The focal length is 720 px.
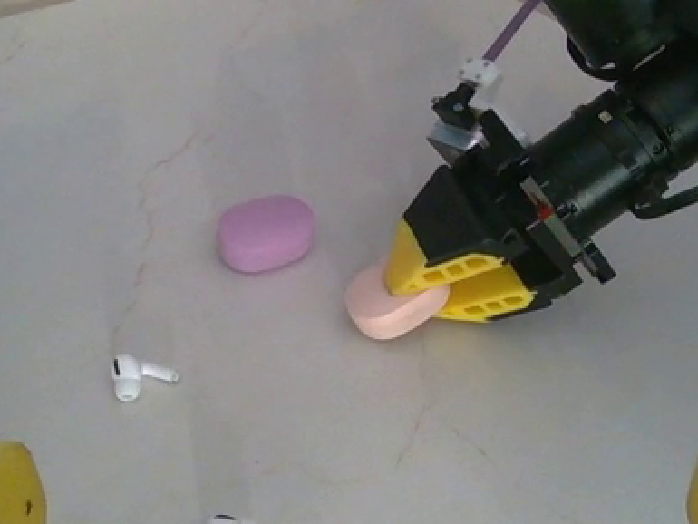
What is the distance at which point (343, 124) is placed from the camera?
543 mm

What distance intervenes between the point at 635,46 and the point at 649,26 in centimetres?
1.1

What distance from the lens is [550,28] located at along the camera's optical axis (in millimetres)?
704

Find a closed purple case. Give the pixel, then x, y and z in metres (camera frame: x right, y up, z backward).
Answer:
(265, 232), at (-0.048, 0.017, -0.414)

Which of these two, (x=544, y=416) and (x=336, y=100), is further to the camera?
(x=336, y=100)

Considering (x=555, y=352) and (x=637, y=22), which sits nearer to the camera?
(x=637, y=22)

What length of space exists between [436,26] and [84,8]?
0.322 meters

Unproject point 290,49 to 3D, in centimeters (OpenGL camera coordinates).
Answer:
(-5.0, 18.3, -60.5)

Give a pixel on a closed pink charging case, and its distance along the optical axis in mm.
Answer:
(387,307), 385 mm

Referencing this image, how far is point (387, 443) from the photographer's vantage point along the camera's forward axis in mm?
362

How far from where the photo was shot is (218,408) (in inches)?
14.27

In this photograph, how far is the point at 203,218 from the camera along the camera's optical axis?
452mm

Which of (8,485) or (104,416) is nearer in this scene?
(8,485)

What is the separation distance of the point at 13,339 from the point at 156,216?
115mm

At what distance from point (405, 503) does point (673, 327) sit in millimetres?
216

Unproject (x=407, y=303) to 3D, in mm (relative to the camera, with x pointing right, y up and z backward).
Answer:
(31, -22, -383)

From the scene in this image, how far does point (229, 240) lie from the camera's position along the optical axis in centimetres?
41.2

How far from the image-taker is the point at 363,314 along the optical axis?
38.7cm

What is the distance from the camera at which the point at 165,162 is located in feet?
1.587
